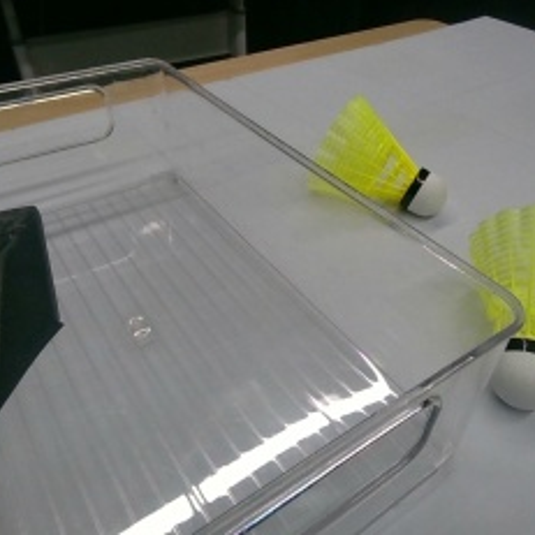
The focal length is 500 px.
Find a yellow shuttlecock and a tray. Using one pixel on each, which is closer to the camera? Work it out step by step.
Yellow shuttlecock: at (364, 156), depth ≈ 29.1 cm
Tray: at (248, 392), depth ≈ 20.8 cm
Compare the depths: 20.8 < 29.1
Answer: tray
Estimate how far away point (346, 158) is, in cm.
29.2
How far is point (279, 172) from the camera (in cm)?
22.3
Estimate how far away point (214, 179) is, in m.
0.29
